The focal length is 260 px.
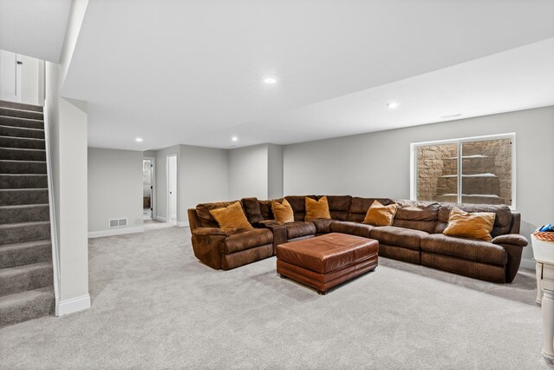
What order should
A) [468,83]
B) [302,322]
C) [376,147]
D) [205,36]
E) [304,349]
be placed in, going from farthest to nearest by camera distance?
[376,147], [468,83], [302,322], [304,349], [205,36]

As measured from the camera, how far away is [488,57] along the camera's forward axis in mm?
2290

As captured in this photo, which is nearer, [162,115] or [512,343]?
[512,343]

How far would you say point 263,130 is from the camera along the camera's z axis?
5599 millimetres

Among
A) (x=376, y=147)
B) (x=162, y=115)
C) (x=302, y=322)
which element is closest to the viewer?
(x=302, y=322)

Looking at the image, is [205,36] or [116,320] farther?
[116,320]

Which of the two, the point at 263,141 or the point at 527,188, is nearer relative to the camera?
the point at 527,188

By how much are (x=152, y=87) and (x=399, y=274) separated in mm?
3756

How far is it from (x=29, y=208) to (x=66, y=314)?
4.88 feet

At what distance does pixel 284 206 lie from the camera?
5.37 metres

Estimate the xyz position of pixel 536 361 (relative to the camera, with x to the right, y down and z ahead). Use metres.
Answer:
(1.84, 1.25, 1.85)

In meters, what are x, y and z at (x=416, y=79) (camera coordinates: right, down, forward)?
(1.48, -1.12, 2.76)

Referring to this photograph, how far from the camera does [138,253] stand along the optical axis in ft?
15.2

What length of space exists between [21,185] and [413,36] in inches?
183

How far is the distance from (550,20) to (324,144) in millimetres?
5334

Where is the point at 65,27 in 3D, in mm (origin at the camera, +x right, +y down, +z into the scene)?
(-1638, -1219, 2013)

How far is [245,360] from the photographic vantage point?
1855 mm

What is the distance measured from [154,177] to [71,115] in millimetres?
6084

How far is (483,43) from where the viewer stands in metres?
1.61

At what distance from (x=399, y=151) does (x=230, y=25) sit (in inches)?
188

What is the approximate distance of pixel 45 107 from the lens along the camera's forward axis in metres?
4.32

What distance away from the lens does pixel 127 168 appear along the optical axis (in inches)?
262

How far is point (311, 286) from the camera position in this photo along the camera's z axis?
10.0ft
